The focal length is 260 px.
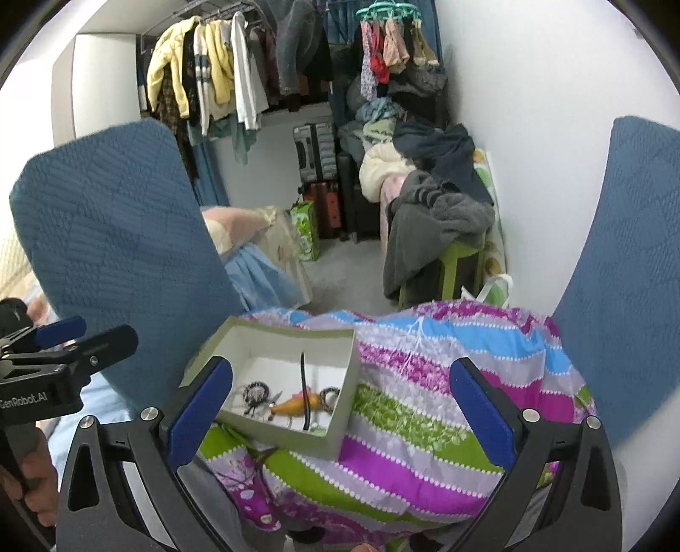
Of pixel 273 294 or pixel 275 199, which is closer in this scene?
pixel 273 294

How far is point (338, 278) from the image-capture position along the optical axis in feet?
4.829

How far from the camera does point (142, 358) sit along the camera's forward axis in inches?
12.01

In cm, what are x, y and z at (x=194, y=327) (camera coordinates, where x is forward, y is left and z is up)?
(43.2, 26.6, -8.2)

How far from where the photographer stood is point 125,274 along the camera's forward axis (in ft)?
0.965

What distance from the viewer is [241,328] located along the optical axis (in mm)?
460

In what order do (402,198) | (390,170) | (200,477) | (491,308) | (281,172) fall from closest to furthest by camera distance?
(200,477) → (491,308) → (402,198) → (390,170) → (281,172)

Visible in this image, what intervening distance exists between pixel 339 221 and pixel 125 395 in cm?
166.4

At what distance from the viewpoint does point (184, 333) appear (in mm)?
406

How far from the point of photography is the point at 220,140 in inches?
79.22

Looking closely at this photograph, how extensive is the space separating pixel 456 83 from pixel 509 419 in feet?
5.354

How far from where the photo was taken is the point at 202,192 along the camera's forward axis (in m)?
2.184

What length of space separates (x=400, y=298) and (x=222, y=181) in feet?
6.967

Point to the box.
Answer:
[344, 425]

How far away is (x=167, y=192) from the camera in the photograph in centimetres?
37.1

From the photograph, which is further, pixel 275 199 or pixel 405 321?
pixel 275 199

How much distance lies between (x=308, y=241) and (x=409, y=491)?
1.451 m

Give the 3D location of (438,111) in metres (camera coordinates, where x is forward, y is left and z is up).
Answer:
(1.208, -0.598, 1.010)
